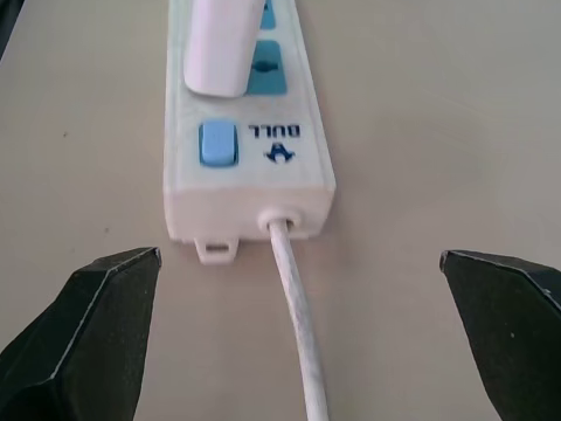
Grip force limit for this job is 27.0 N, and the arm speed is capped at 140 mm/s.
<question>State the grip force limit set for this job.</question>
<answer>The grip force limit is 27.0 N.</answer>
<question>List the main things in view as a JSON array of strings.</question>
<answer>["power strip", "switch", "cord", "white object on the strip", "gripper fingers", "beige surface"]</answer>
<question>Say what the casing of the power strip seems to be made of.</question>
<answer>The casing seems to be made of hard plastic.</answer>
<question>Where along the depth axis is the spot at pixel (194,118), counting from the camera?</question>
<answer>16.3 centimeters</answer>
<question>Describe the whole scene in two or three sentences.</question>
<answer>A white power strip with blue outlets and a blue switch lies on a plain beige surface, with a white cord running from its near end toward the bottom of the view. A white object sits on top of the strip, covering part of it. Two dark gripper fingers reach in from the left and right edges.</answer>
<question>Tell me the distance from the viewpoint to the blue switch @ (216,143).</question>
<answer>15.4 centimeters</answer>
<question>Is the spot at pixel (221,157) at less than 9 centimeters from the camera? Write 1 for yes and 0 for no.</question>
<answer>0</answer>
